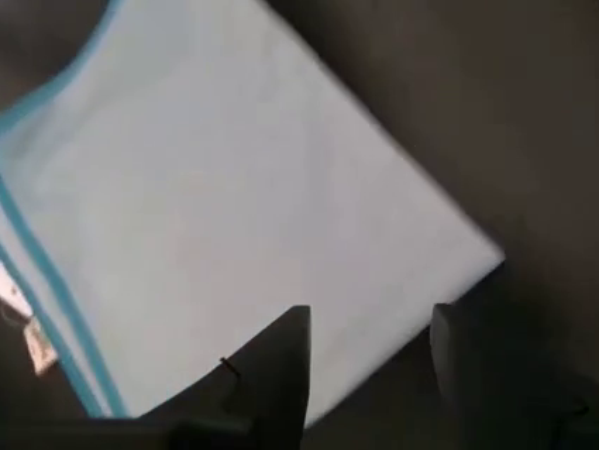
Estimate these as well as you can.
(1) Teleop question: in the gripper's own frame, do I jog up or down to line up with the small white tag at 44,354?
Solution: down
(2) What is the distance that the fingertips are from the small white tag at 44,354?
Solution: 203 mm
